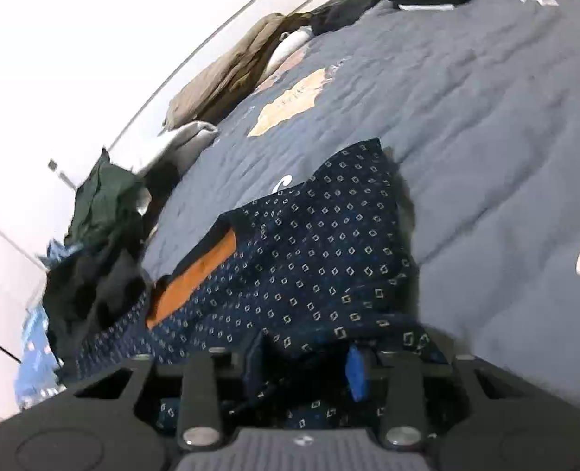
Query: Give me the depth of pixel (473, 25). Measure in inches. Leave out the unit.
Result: 12.5
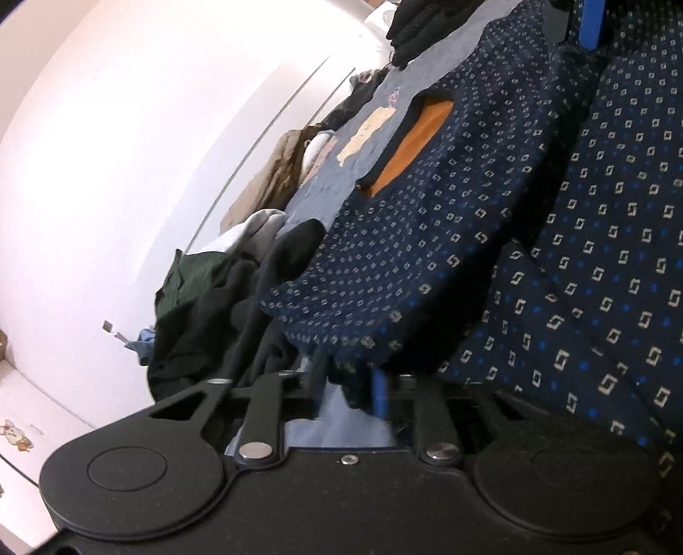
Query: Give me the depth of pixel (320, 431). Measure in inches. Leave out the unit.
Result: 7.1
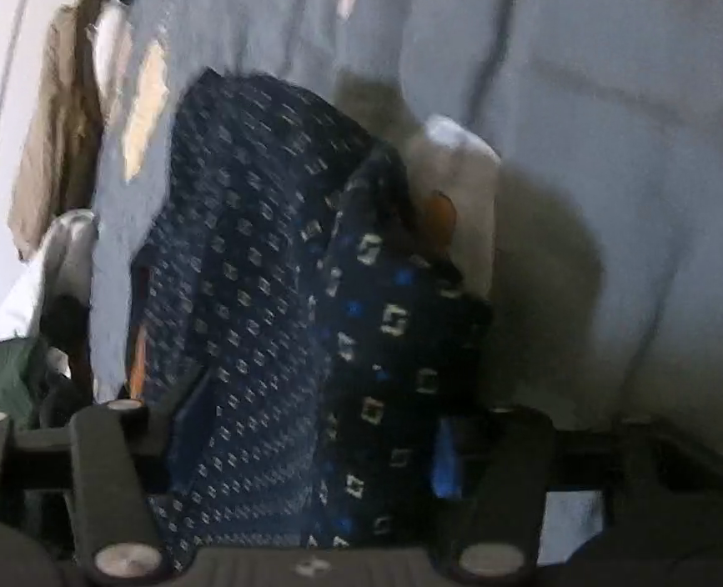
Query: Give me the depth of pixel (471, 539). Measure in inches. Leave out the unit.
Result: 2.5
